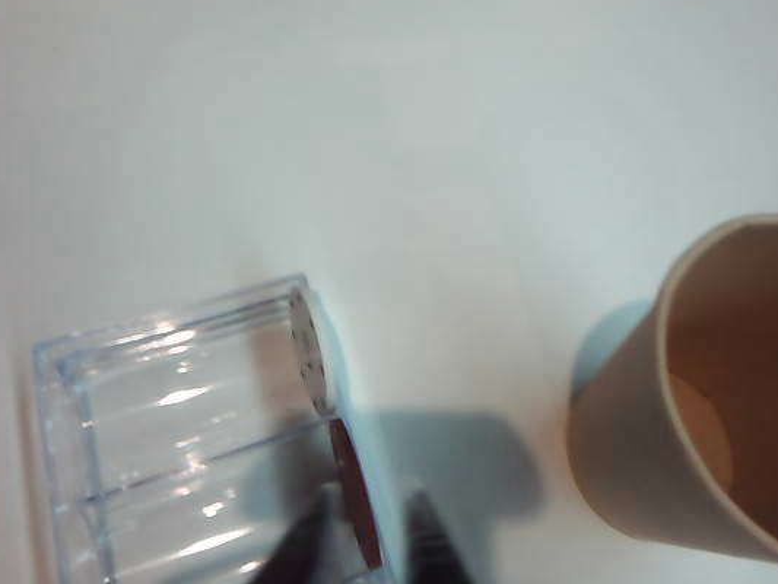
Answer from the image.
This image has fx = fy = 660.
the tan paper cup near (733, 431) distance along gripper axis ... 3 in
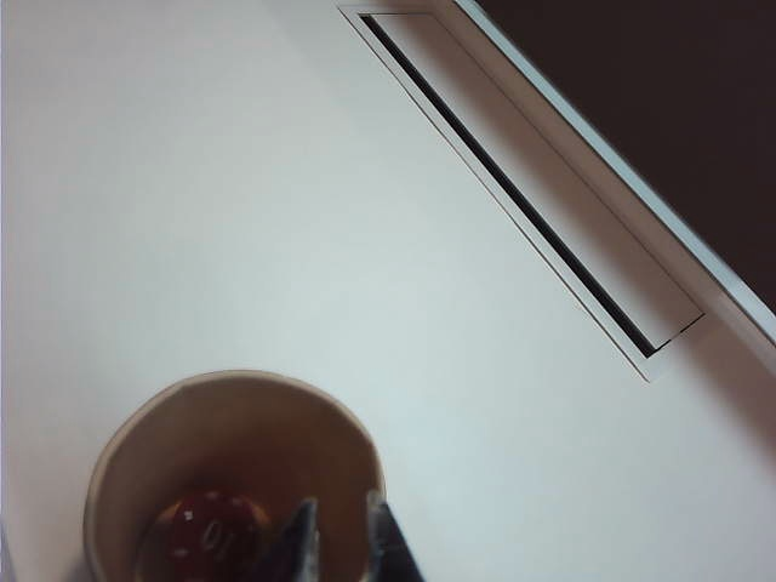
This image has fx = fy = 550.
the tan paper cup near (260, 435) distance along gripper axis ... 3 in
